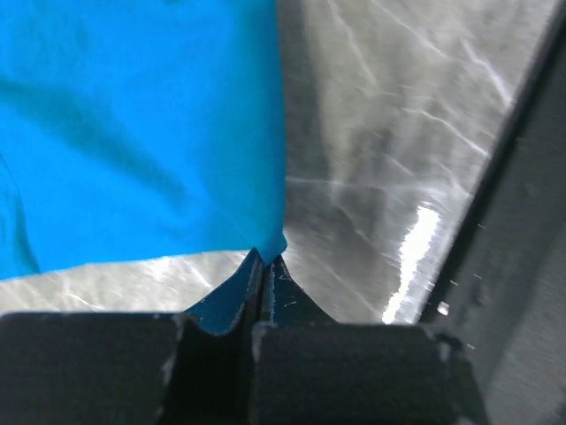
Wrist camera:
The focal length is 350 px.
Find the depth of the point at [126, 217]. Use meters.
~0.190 meters.
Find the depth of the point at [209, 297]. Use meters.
~0.092 meters.
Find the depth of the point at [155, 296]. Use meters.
~0.203 meters.
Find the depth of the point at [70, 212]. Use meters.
~0.199 meters.
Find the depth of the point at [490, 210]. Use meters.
~0.147 meters.
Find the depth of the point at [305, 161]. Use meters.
~0.164 meters.
